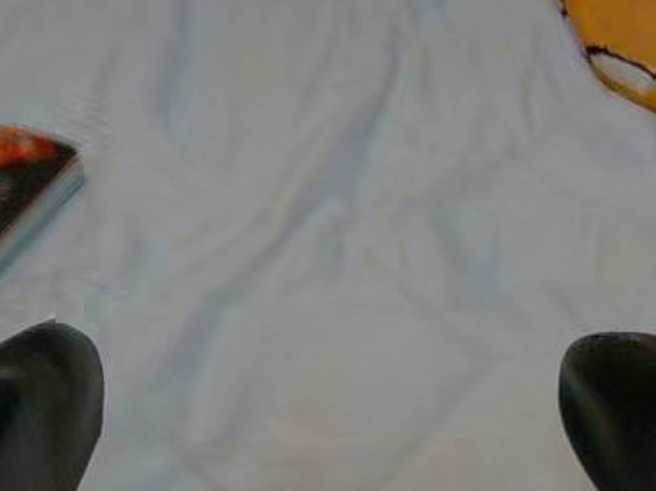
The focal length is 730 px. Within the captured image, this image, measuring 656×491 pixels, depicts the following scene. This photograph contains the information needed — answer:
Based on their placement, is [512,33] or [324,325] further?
[512,33]

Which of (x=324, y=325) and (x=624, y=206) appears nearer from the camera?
(x=324, y=325)

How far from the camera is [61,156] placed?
12.37 inches

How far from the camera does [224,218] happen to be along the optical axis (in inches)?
12.12

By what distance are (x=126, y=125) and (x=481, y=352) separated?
20.8 cm

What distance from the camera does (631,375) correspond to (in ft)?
0.290

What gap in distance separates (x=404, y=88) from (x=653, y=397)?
0.330 metres

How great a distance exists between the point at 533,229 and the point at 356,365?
0.108m

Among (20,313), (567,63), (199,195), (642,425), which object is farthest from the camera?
(567,63)

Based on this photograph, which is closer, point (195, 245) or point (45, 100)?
point (195, 245)

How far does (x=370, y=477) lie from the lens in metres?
0.233

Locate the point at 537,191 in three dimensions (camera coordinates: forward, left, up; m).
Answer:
(0.334, -0.095, 0.024)

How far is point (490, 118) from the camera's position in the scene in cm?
37.7

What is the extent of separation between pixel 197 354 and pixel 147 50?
0.230 m

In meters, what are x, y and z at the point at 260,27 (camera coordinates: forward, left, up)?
(0.445, 0.043, 0.133)

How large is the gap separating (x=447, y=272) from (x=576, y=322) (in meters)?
0.053

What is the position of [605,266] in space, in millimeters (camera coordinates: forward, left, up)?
(300, -113, -9)

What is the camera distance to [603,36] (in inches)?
17.22

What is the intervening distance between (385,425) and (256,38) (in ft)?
0.897

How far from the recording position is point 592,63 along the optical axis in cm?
42.0

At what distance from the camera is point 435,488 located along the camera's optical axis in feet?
0.763

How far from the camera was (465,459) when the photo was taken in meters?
0.239

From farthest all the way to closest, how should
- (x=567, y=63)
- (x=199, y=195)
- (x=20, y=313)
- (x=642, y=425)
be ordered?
(x=567, y=63), (x=199, y=195), (x=20, y=313), (x=642, y=425)
